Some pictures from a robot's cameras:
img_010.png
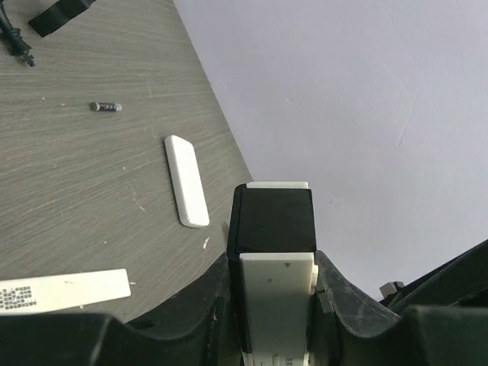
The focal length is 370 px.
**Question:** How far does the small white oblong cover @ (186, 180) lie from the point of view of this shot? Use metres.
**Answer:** 0.525 m

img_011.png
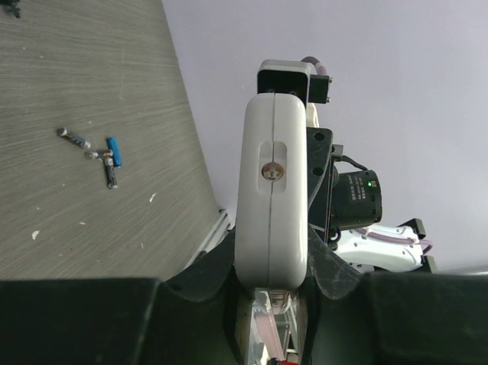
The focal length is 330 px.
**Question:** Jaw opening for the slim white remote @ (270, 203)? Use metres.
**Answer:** 0.018 m

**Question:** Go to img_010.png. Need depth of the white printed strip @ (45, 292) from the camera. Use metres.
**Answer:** 0.299 m

